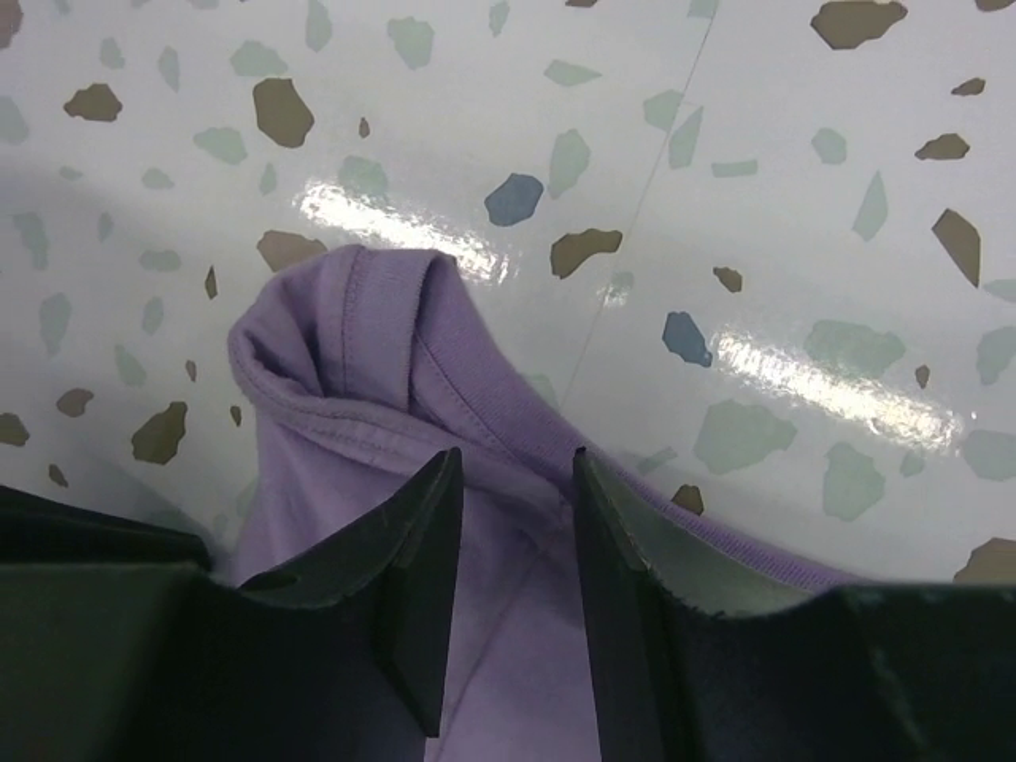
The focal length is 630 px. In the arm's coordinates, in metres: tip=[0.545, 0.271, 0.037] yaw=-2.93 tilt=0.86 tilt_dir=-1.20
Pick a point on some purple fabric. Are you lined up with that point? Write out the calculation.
Purple fabric: at (369, 365)
Going straight down, the gripper lands at: (527, 456)
Gap right in the picture ≈ -0.041 m
Gap up in the picture ≈ 0.024 m
Picture right, in the arm's axes = (cos(yaw), sin(yaw)) = (cos(-2.93), sin(-2.93)) = (-0.978, -0.210)
Picture up, in the arm's axes = (-sin(yaw), cos(yaw)) = (0.210, -0.978)
Move = gap right × picture right + gap up × picture up = -0.041 × (-0.978, -0.210) + 0.024 × (0.210, -0.978) = (0.045, -0.015) m
Target = tip + move = (0.545, 0.271) + (0.045, -0.015) = (0.590, 0.256) m
Distance to move = √(0.045² + (-0.015)²) = 0.047 m
Lined up (within 0.02 m)? 0.047 ≥ 0.02, so no
